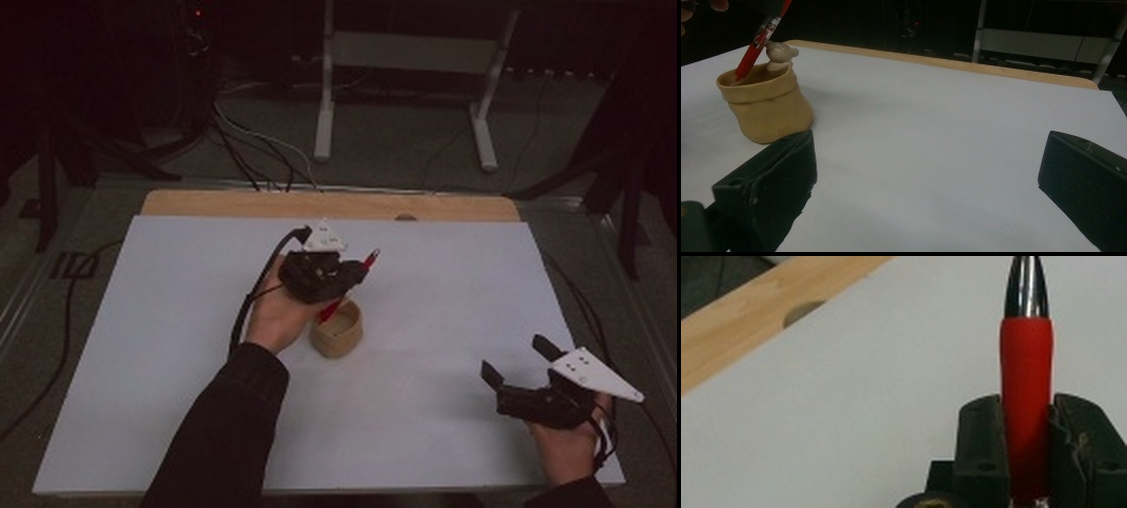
Input: What is the true 3D distance from the spot at pixel column 1009, row 354 to the red pen seen at column 1026, row 382? Answer in centimetres. Return JSON.
Output: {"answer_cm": 0.7}
Input: What is the true 3D distance from the spot at pixel column 1093, row 386 to the spot at pixel column 1020, row 397? Answer in centimetres. Return JSON.
Output: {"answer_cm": 23.4}
Input: What is the true 3D distance from the spot at pixel column 856, row 476 to the spot at pixel column 832, row 323? Answer in centimetres. Return JSON.
Output: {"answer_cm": 13.9}
Input: What is the true 3D distance from the spot at pixel column 830, row 308 to the spot at pixel column 731, row 407? Answer in centimetres. Return JSON.
Output: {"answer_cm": 11.0}
Input: When you look at this picture and think about how far things are from the camera, which would you say is nearer, the spot at pixel column 1093, row 386 or the red pen seen at column 1026, row 382? Return JSON.
Output: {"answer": "red pen seen at column 1026, row 382"}
